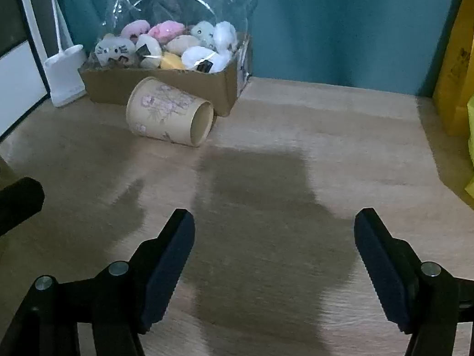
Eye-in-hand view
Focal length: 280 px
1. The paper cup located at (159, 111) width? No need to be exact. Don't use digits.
two inches
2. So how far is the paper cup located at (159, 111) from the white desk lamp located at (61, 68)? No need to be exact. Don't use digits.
twelve inches
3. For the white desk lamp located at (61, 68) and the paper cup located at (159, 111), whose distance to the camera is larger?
the white desk lamp
